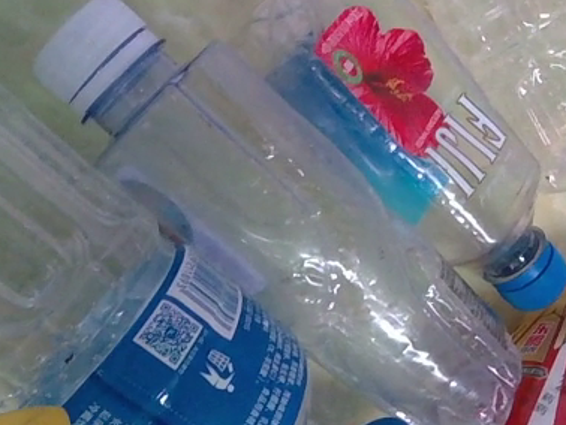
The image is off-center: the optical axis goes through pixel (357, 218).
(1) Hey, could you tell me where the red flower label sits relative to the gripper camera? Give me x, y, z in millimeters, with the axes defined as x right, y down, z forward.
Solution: (10, -52, 203)
